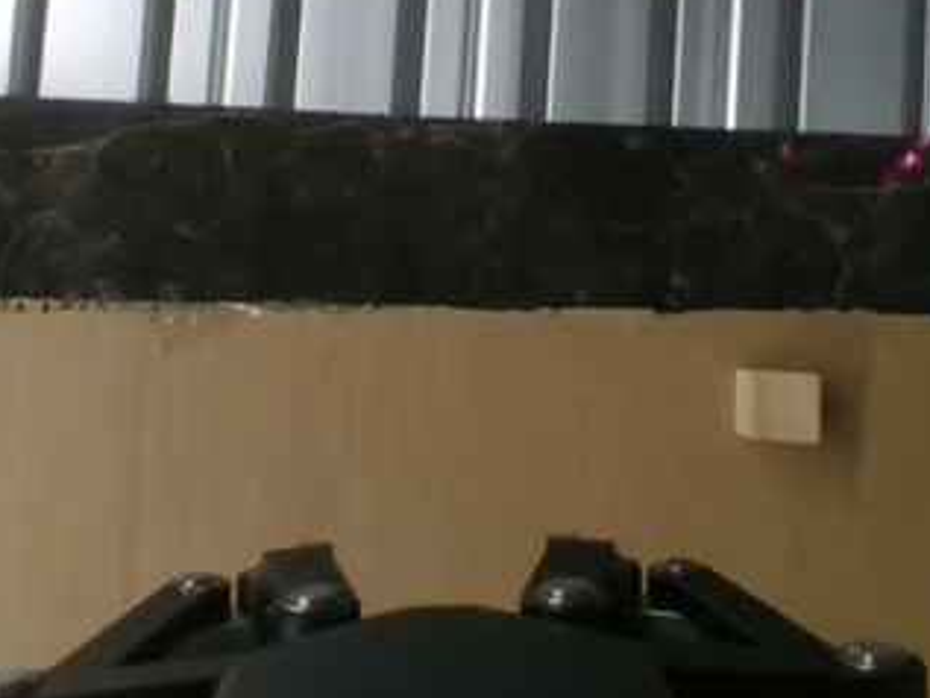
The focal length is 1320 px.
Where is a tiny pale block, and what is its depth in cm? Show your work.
Position in the image: (778, 397)
Edge pixels: (737, 407), (819, 407)
Size in the image = 819 − 737 = 82 px
Actual size ≈ 2.3 cm
Depth = focal length × actual size ÷ size in the image = 1320 × 2.3 ÷ 82 = 37.0 cm
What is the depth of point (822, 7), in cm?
42.0
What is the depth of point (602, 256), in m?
0.410
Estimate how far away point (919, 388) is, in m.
0.402
